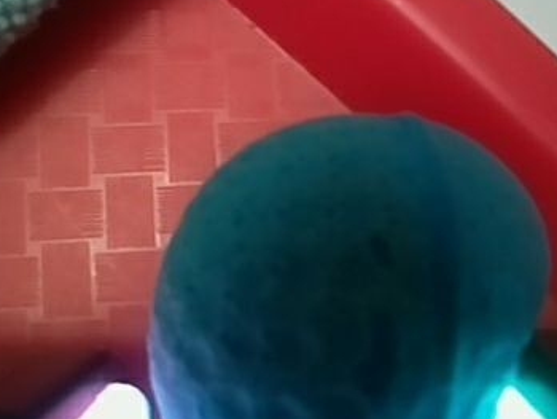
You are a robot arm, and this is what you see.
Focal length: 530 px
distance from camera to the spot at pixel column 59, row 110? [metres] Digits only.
0.070

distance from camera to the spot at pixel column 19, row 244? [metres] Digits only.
0.069

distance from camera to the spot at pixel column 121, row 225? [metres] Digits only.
0.070

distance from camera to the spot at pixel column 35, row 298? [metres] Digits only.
0.068

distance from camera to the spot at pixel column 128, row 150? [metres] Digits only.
0.071

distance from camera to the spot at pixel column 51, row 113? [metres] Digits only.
0.070

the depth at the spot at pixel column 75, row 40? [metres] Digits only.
0.071

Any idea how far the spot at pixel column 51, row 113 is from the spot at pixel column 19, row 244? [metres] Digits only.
0.018

